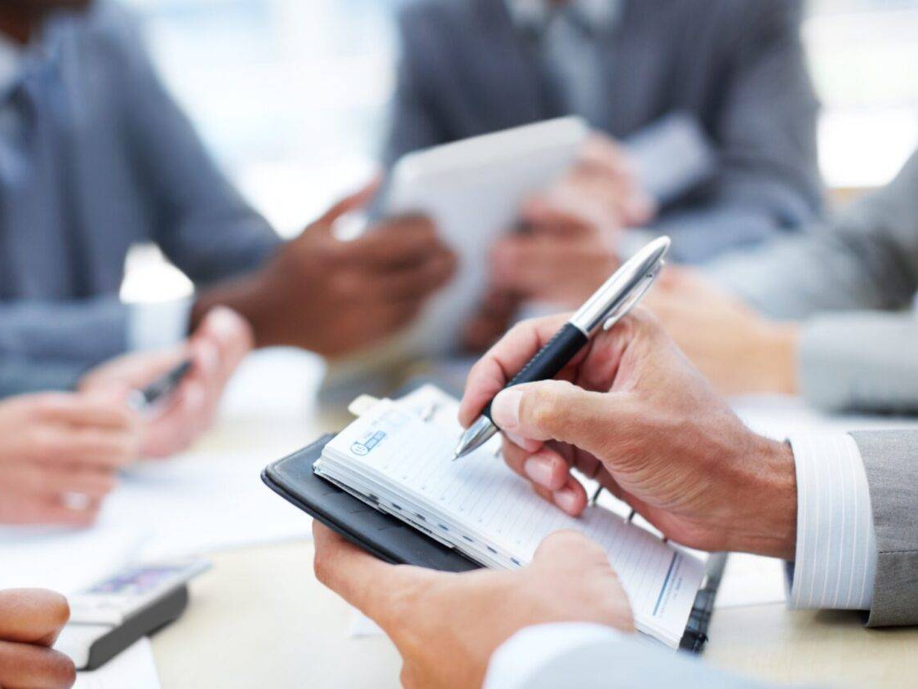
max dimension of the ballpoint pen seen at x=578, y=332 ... 13 cm.
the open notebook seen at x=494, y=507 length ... 16 cm.
